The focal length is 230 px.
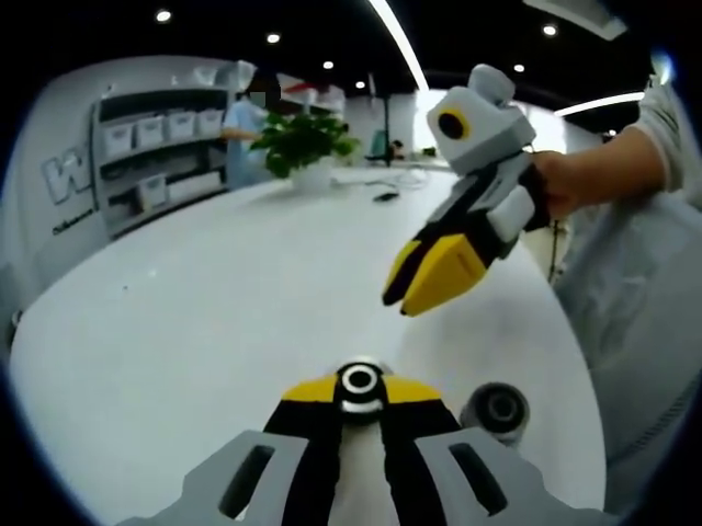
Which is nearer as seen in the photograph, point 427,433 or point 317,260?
point 427,433

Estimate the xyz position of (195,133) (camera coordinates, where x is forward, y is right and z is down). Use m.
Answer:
(1.484, -1.467, -1.241)

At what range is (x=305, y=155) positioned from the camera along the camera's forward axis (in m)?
0.647

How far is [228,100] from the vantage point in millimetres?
1611

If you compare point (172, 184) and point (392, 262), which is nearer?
point (392, 262)

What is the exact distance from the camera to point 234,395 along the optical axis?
0.416 ft

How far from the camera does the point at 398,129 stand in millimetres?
4453

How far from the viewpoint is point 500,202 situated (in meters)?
0.103

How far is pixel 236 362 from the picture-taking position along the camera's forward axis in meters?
0.153

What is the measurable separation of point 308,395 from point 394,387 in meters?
0.040

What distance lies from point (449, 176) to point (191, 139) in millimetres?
2094

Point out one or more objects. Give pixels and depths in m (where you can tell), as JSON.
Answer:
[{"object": "metal wheel", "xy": [361, 384], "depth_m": 0.124}, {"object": "shelves", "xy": [148, 144]}]

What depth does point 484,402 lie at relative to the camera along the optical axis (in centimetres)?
10.1

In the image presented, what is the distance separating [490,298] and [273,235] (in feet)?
1.163

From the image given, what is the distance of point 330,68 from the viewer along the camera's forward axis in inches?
134.29

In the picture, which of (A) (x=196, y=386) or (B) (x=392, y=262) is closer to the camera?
(A) (x=196, y=386)

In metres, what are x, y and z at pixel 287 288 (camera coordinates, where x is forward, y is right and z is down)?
(0.245, -0.074, 0.021)

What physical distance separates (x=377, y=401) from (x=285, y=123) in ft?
2.647
